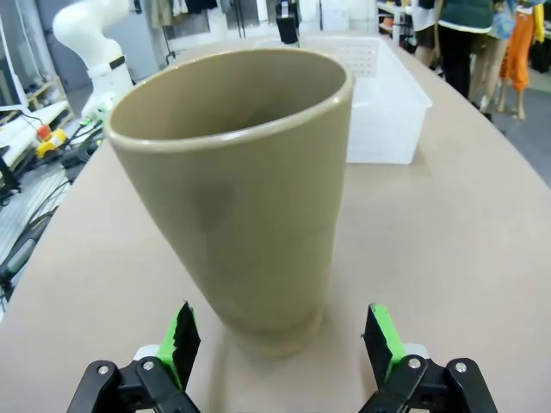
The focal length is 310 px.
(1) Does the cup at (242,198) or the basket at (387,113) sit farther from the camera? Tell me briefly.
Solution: The basket, by depth.
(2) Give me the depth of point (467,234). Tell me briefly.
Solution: Roughly 234 mm.
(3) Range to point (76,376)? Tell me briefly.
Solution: 177 mm from the camera.
